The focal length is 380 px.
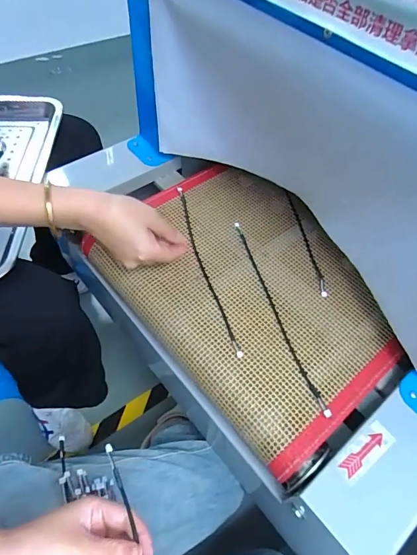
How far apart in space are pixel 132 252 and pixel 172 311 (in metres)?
0.095

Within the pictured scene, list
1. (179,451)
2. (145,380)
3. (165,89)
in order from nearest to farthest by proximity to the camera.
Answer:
(179,451), (165,89), (145,380)

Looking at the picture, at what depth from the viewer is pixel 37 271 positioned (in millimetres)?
572

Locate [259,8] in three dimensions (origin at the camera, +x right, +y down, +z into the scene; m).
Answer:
(0.045, -0.241, 0.343)

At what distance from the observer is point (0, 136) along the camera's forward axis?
63.2 centimetres

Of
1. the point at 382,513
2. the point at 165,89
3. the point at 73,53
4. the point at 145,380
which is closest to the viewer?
the point at 382,513

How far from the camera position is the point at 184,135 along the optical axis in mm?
619

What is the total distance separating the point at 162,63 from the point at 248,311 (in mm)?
373

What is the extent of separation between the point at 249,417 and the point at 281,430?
0.114 ft

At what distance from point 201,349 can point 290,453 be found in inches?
5.72

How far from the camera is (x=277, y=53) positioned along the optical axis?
37.1cm

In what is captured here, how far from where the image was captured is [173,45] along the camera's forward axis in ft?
1.660

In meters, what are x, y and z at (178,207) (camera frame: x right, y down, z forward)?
(-0.045, -0.105, 0.574)

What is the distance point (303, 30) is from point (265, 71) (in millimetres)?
100

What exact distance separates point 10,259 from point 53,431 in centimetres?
53.8

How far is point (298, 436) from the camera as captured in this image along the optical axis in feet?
1.292

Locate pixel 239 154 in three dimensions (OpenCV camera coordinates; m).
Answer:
(0.046, -0.180, 0.563)

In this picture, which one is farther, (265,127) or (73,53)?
(73,53)

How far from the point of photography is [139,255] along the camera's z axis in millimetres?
432

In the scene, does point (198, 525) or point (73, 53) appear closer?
point (198, 525)

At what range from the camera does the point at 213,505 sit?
0.490 m

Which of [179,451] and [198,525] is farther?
[179,451]

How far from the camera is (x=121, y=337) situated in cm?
106.0
